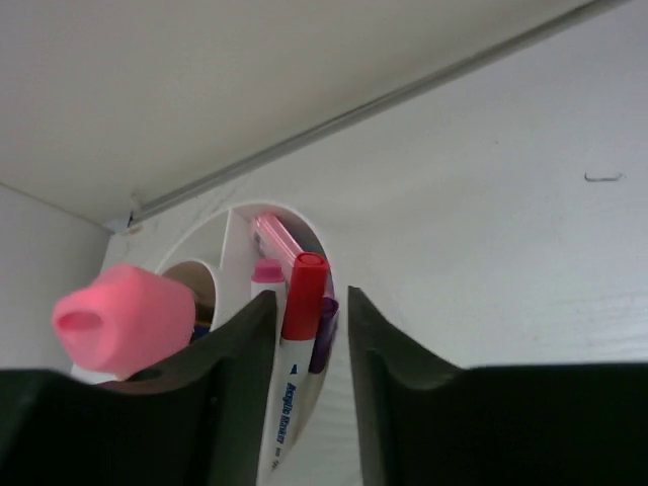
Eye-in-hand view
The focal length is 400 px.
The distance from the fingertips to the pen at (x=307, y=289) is 0.007 meters.
